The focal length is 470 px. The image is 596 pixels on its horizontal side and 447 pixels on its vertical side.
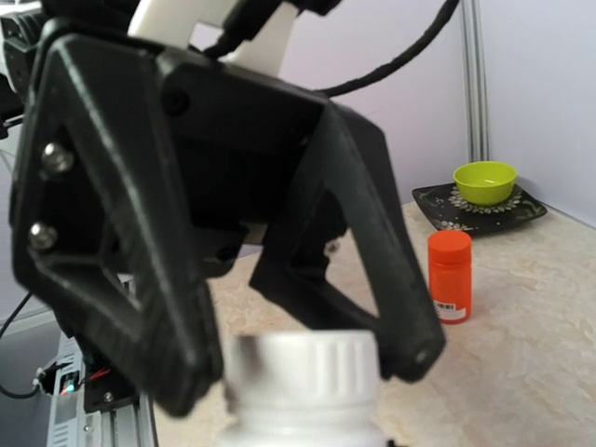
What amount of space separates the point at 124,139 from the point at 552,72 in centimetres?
83.0

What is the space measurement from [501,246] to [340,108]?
648 mm

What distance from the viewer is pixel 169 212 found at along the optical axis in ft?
0.257

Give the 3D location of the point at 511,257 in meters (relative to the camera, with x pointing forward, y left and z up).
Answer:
(0.672, -0.326, -0.050)

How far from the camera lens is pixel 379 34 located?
0.815 m

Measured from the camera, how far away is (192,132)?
0.124 metres

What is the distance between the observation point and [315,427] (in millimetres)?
73

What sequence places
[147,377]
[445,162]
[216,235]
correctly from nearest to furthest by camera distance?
[147,377]
[216,235]
[445,162]

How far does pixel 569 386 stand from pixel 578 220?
42.0cm

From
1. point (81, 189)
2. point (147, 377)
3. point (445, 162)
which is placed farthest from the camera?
point (445, 162)

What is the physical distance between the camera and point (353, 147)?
0.426ft

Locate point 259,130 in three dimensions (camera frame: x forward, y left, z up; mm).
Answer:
(134, 10, 27)

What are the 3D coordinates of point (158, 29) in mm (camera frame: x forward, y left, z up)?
(128, 38, 56)

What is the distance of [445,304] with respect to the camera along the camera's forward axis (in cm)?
55.5

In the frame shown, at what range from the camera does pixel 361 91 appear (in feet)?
2.767

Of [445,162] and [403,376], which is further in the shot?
[445,162]

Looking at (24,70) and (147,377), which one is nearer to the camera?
(147,377)

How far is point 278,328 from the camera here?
625mm

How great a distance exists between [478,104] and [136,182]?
37.97 inches

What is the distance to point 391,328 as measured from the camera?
10.8 centimetres

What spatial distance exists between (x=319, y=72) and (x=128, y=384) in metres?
0.579

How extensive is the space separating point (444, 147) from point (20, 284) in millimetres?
945

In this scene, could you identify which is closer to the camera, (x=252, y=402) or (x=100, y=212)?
(x=252, y=402)
